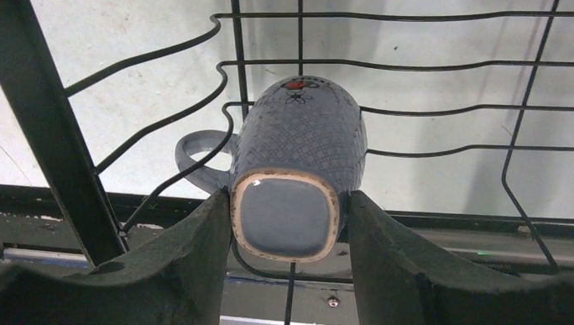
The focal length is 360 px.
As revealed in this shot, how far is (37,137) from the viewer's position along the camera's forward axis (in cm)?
9.9

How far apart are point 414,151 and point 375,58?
0.077 metres

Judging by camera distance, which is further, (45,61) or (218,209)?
(218,209)

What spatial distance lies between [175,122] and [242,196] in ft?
0.499

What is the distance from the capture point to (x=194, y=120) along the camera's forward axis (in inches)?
10.53

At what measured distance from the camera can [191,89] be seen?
25.4 centimetres

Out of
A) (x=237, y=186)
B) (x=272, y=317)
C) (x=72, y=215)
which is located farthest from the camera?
(x=272, y=317)

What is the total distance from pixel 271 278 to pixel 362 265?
9.56 inches

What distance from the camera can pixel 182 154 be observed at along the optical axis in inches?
7.18

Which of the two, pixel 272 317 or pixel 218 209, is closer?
pixel 218 209

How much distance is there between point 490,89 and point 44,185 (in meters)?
0.364

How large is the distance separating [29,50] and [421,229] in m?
0.289

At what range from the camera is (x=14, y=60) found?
0.088m

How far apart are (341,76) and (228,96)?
3.11 inches

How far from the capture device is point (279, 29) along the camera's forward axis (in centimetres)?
22.5

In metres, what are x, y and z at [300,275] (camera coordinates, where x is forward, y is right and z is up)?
(0.341, 0.012, -0.106)

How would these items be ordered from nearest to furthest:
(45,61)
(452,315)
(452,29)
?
(452,315)
(45,61)
(452,29)

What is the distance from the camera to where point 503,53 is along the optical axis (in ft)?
0.710

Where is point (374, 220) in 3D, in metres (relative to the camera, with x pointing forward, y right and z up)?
(0.108, 0.026, -0.017)

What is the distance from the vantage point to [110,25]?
23.6cm

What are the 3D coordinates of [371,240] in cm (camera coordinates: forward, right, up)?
(9.8, 2.3, -2.1)

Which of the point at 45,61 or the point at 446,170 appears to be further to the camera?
the point at 446,170

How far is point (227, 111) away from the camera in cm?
26.0
